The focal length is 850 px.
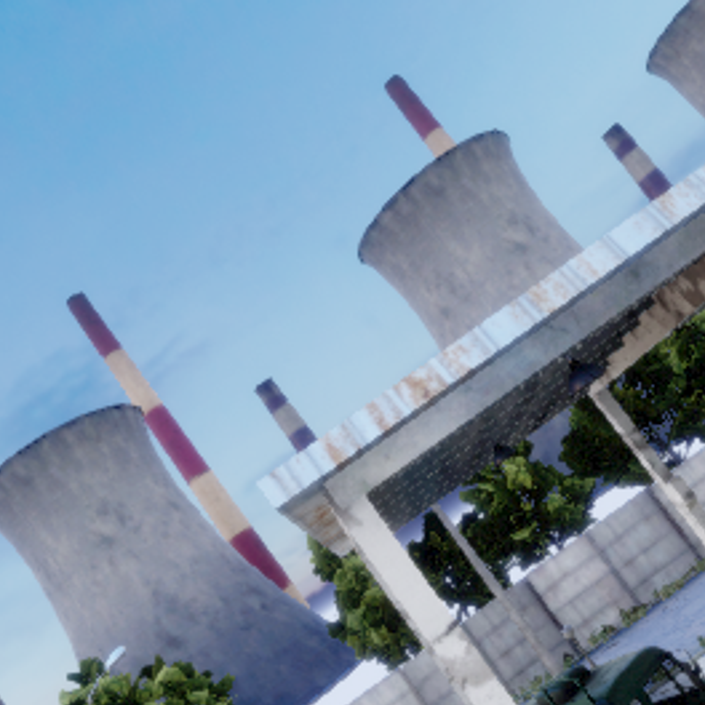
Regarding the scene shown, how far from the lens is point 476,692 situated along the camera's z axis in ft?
23.2

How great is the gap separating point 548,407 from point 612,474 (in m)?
18.4

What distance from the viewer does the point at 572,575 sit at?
32.7 meters

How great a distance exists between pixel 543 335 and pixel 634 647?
24.4 metres

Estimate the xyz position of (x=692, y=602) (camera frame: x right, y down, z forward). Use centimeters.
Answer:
(1187, 884, 2885)

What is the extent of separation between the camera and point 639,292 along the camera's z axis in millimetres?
7766

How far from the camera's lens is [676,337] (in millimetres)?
39173

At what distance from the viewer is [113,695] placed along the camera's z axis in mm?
36531

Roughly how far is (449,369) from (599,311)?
1.56 metres

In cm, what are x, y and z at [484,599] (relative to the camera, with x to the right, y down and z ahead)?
(546, 1036, 3412)

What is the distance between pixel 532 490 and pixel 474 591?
16.7ft

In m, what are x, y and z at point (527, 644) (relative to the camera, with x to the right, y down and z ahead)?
(6.81, 11.51, 31.88)

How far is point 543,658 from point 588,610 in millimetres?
2886

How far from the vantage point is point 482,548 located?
35231mm

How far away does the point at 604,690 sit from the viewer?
1226 centimetres

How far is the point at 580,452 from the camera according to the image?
35787 mm

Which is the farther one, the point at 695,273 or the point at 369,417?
the point at 695,273

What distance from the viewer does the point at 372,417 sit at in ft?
23.3

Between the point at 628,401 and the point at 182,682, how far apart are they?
2823cm
